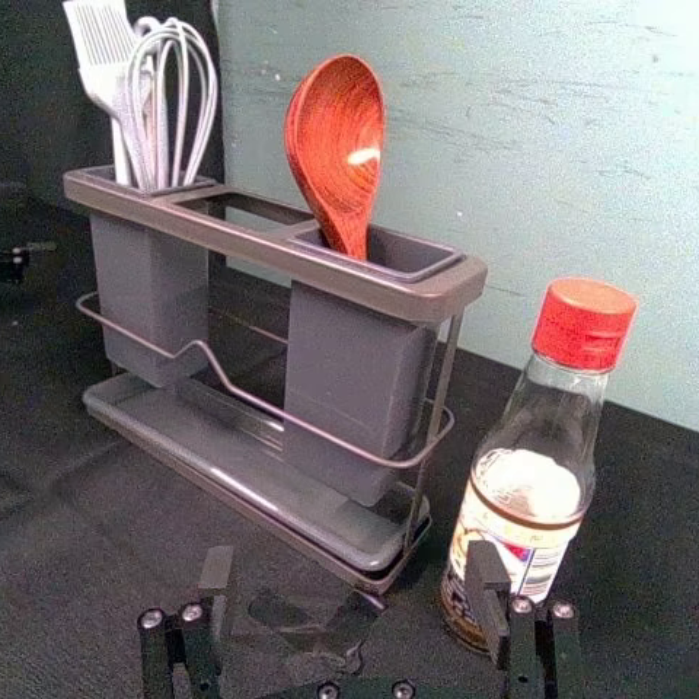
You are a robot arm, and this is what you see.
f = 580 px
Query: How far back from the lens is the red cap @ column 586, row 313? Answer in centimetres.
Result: That's 18.6 centimetres.
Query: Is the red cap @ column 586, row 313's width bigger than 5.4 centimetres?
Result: No
